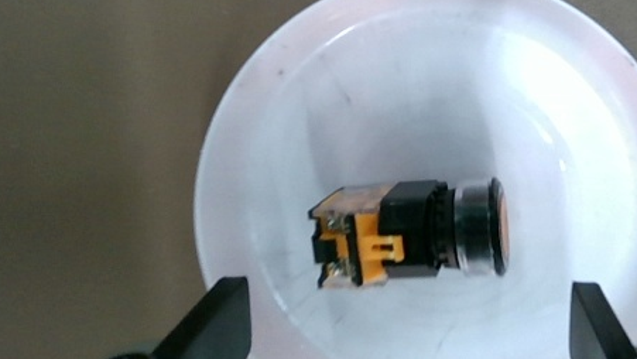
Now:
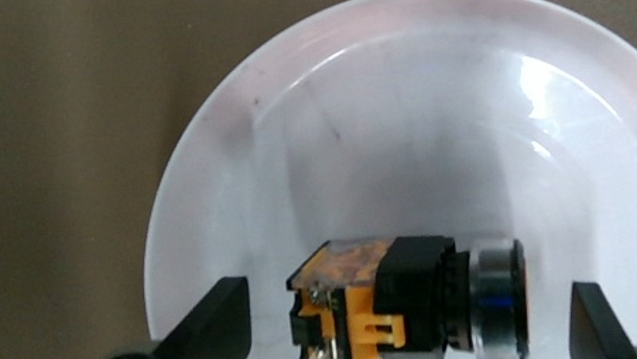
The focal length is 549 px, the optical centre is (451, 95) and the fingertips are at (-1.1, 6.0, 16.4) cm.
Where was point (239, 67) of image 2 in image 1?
[266, 42]
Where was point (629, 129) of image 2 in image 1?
[591, 88]
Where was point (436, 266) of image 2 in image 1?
[428, 199]
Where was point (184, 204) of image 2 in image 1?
[224, 160]
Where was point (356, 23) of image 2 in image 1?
[361, 4]
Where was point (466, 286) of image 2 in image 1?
[452, 214]
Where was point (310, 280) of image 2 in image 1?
[327, 211]
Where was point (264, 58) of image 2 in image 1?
[286, 35]
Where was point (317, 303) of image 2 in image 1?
[333, 229]
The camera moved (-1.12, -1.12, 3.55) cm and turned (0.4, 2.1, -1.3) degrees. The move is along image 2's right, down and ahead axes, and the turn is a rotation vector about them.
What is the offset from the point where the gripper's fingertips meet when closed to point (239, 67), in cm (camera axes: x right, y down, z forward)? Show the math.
In image 1: (266, 42)
Lens distortion: small
Corrected for the turn = (266, 42) rotated by (-0.4, -2.1, 1.3) degrees = (245, 41)
Disparity in y = 41 - 67 = -26 px
Pixels from centre = 41 - 95 = -54 px
Depth = (focal length × move down - pixels from centre × move ahead) / disparity = (549 × (-1.12) - (-54) × 3.55) / (-26) = (-614.88 - (-191.7)) / (-26) = -423.18 / (-26) = 16.3 cm
Right of the camera = (x - centre x) × depth / focal length = (239 - 451) × 16.3 / 549 = -6.3 cm
Down from the camera = (y - centre y) × depth / focal length = (67 - 95) × 16.3 / 549 = -0.8 cm
From the fingertips = (right, down, depth) - fingertips = (-6.3, -0.8, 16.3) - (-1.1, 6.0, 16.4) = (-5.2, -6.8, -0.1) cm
Between the fingers? no
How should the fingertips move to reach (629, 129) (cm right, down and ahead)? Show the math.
In image 1: (591, 88)
Lens distortion: small
Corrected for the turn = (591, 88) rotated by (-0.4, -2.1, 1.3) degrees = (570, 95)
Disparity in x = 570 - 629 = -59 px
Pixels from centre = 570 - 451 = 119 px
Depth = (focal length × move right - pixels from centre × move ahead) / disparity = (549 × (-1.12) - 119 × 3.55) / (-59) = (-614.88 - 422.45) / (-59) = -1037.33 / (-59) = 17.6 cm
Right of the camera = (x - centre x) × depth / focal length = (629 - 451) × 17.6 / 549 = 5.7 cm
Down from the camera = (y - centre y) × depth / focal length = (129 - 95) × 17.6 / 549 = 1.1 cm
From the fingertips = (right, down, depth) - fingertips = (5.7, 1.1, 17.6) - (-1.1, 6.0, 16.4) = (6.8, -4.9, 1.2) cm
Between the fingers? no
